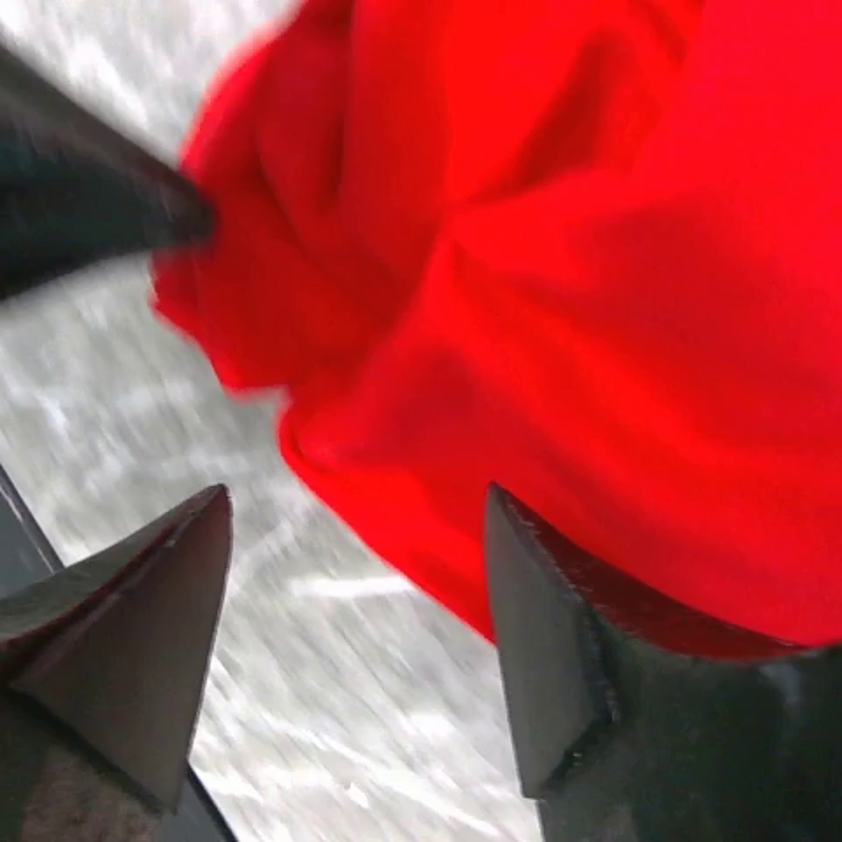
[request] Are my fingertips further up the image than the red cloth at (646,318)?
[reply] no
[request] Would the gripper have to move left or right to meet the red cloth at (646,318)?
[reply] right
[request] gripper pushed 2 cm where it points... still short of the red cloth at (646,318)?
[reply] yes
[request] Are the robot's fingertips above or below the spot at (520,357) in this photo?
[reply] below
